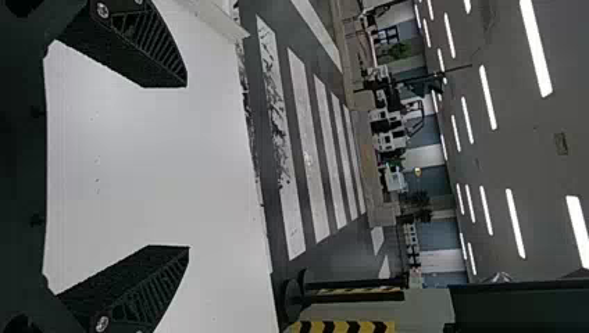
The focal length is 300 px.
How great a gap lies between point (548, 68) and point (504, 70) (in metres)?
1.432

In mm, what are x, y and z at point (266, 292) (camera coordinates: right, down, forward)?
(-75, 287, 679)

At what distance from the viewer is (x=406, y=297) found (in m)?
2.569

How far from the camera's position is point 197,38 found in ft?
2.012

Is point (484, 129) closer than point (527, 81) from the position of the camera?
No

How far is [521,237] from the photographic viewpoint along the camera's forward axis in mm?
5253

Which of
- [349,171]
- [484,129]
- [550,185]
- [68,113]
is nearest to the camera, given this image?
[68,113]

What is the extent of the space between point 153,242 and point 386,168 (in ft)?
29.637

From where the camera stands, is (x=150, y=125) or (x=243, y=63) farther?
(x=243, y=63)

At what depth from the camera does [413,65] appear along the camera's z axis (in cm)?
1323.3

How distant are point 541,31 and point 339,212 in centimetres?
322.0

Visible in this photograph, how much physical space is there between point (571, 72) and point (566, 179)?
122.5 centimetres

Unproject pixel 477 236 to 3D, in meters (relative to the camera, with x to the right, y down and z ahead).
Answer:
(5.630, 2.266, 9.484)

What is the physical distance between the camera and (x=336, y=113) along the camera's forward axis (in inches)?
209.11

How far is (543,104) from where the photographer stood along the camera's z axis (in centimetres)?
359.0

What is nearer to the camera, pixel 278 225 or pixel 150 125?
pixel 150 125

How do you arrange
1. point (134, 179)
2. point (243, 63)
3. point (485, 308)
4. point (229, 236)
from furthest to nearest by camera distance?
point (243, 63), point (485, 308), point (229, 236), point (134, 179)

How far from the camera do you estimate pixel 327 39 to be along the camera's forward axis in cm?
562.8

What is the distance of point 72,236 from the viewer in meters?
0.331

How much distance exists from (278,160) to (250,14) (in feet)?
4.365

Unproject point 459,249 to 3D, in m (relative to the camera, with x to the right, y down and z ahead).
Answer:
(7.088, 3.731, 13.302)

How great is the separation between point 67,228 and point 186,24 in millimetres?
433

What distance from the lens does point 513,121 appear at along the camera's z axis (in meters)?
4.676
